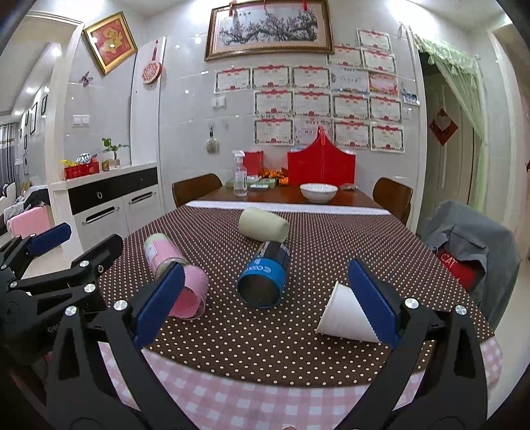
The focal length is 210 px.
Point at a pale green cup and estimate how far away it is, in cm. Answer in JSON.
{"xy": [263, 225], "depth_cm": 47.1}
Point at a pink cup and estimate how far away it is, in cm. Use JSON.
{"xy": [191, 294], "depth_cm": 25.9}
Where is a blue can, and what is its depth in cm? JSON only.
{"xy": [263, 278], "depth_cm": 27.1}
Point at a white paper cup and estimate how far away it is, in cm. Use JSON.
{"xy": [344, 317], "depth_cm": 19.3}
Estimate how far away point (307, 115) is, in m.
1.293
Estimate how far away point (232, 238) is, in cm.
52.4
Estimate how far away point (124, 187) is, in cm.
119.0
